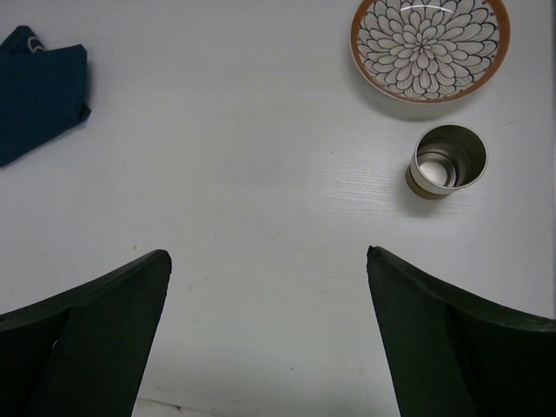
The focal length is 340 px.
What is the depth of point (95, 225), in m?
0.53
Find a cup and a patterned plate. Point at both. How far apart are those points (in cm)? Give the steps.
Cup: pixel (450, 155), depth ≈ 44.1 cm
Patterned plate: pixel (426, 51), depth ≈ 48.1 cm
Offset across the image ≈ 15.5 cm
Depth offset = 48.1 - 44.1 = 4.0 cm
Distance = √(offset across the image² + depth offset²) = √(15.5² + 4.0²) = 16.0 cm
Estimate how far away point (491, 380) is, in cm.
6.2
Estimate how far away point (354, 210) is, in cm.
46.9
